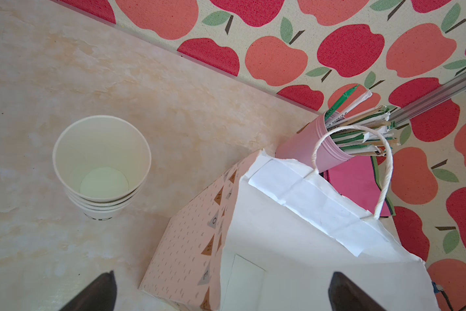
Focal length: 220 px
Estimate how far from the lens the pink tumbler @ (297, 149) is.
Approximately 0.504 m.
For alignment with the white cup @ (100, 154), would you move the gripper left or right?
Should be left.
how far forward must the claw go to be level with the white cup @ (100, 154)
0.194 m forward.
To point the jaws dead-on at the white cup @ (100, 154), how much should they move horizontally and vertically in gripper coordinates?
To line the gripper up with the white cup @ (100, 154) in its own frame, it should move 0.157 m to the left and 0.038 m down.
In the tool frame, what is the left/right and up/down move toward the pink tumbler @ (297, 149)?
Move 0.173 m to the right and 0.125 m down.
